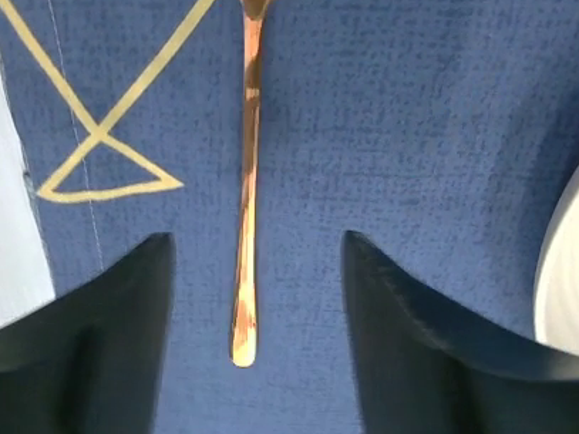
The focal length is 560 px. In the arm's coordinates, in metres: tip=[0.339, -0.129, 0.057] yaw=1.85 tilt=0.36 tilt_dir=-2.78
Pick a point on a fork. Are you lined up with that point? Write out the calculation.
Fork: at (248, 118)
Going straight down, the gripper lands at: (260, 177)
Gap right in the image: about -0.004 m
Gap up in the image: about 0.022 m
Image right, in the arm's axes = (cos(yaw), sin(yaw)) = (cos(1.85), sin(1.85)) = (-0.276, 0.961)
Image up, in the arm's axes = (-sin(yaw), cos(yaw)) = (-0.961, -0.276)
Move = gap right * image right + gap up * image up = -0.004 * (-0.276, 0.961) + 0.022 * (-0.961, -0.276) = (-0.020, -0.010) m
Goal = tip + move = (0.339, -0.129) + (-0.020, -0.010) = (0.319, -0.139) m
Distance to move = sqrt((-0.020)^2 + (-0.010)^2) = 0.022 m
Lined up (within 0.02 m)? 0.022 >= 0.02, so no
